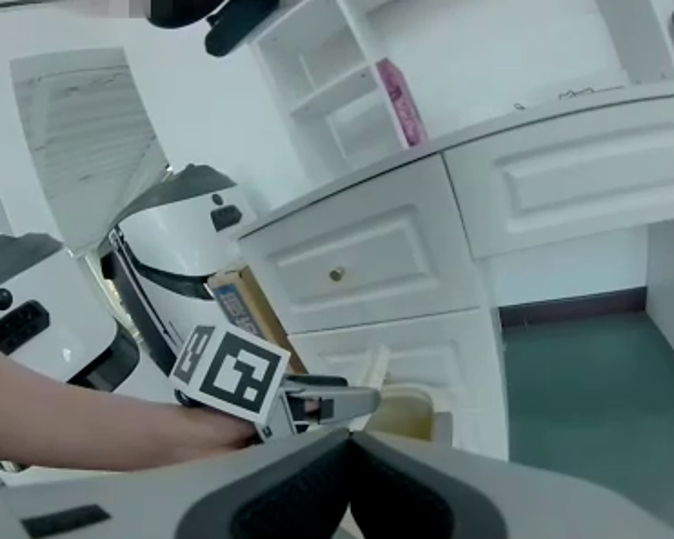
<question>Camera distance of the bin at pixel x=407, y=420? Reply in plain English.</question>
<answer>Along the camera's viewing axis, the bin at pixel x=407, y=420 is 0.429 metres out.</answer>
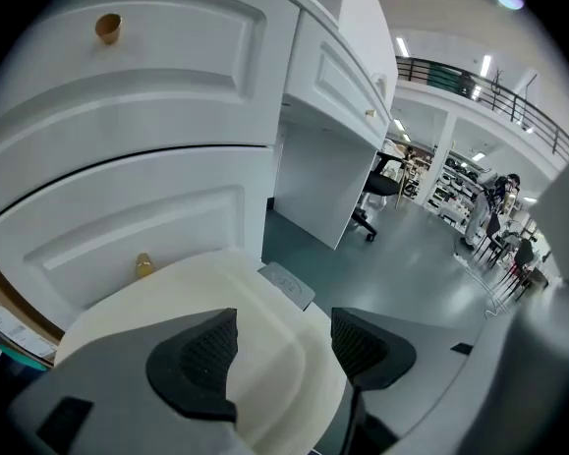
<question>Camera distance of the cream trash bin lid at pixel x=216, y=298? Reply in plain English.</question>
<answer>Along the camera's viewing axis, the cream trash bin lid at pixel x=216, y=298 is 0.114 metres out.</answer>
